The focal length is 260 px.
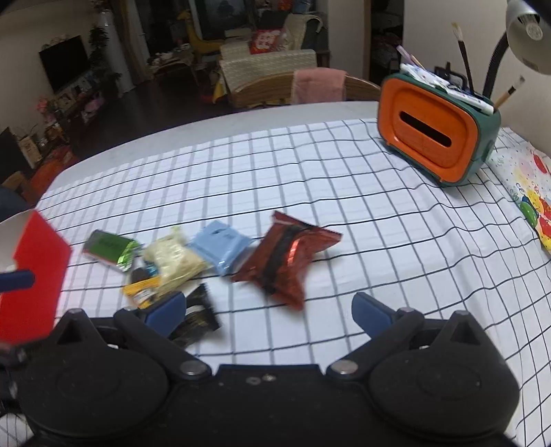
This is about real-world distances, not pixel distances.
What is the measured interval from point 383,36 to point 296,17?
5.969 ft

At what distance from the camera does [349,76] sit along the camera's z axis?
0.607 meters

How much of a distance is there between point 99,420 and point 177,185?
420 millimetres

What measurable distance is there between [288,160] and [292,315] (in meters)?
0.263

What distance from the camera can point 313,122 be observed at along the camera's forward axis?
488mm

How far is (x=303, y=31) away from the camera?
1.472 m

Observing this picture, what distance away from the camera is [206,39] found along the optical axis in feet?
11.456

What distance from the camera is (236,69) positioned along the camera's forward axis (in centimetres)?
157.2

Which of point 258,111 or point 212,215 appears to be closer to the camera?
point 212,215

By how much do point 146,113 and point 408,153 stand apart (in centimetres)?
305.8

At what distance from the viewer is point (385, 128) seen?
0.385 metres

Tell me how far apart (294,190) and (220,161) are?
155mm

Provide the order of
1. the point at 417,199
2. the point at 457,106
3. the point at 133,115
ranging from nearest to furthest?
1. the point at 457,106
2. the point at 417,199
3. the point at 133,115

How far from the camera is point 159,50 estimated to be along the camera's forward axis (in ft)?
11.163

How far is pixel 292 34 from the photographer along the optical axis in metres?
1.560

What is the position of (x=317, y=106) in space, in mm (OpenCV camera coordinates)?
(111, -299, 538)

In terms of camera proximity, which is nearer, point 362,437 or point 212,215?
point 362,437

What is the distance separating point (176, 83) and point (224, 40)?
1.354 meters

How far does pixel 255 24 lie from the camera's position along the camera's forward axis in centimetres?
327.4

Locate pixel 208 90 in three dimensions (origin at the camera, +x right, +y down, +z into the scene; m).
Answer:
(-0.653, -1.538, 2.373)

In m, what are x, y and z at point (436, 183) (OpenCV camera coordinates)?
(0.274, -0.084, 0.352)

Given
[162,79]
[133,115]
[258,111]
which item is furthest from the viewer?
[162,79]

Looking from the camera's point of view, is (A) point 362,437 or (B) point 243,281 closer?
(A) point 362,437
